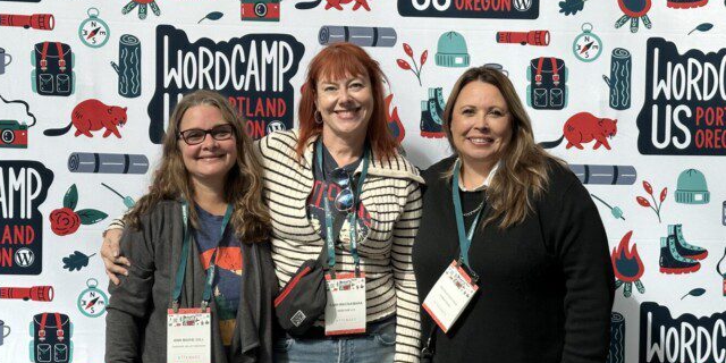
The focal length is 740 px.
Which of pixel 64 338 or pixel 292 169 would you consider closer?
pixel 292 169

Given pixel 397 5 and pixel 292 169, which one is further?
pixel 397 5

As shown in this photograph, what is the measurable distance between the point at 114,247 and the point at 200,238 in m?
0.24

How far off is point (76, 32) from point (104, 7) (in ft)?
0.42

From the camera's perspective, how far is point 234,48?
8.29ft

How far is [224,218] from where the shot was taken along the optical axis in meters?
1.97

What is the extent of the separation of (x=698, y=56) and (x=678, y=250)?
0.67 m

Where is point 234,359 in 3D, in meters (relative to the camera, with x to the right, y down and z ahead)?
(-0.34, 0.46, 1.93)

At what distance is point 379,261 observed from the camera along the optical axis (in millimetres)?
2053

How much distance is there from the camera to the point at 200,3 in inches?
98.9

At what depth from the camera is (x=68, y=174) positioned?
8.36ft

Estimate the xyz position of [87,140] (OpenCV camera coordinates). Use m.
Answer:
(-0.93, -0.14, 2.54)

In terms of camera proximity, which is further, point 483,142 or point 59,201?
point 59,201

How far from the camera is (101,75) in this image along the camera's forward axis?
99.7 inches

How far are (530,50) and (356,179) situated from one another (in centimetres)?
90

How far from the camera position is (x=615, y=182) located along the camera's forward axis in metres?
2.55

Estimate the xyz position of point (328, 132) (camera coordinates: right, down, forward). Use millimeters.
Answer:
(-96, -137, 2052)

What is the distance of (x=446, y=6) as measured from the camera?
2.52m

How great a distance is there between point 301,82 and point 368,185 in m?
0.68

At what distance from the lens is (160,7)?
251 centimetres

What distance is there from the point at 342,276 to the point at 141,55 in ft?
3.66
